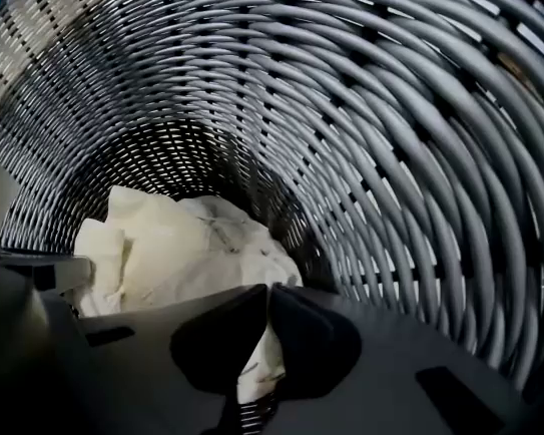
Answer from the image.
(1) How far does pixel (162, 220) lie from the point of view of this shot?
Solution: approximately 18.7 cm
(2) What is the distance between the camera and pixel (178, 238)?
Solution: approximately 18.4 cm
(3) Estimate depth: pixel (133, 227).
Solution: approximately 16.7 cm
(4) Give me the depth of pixel (192, 218).
Solution: approximately 20.1 cm
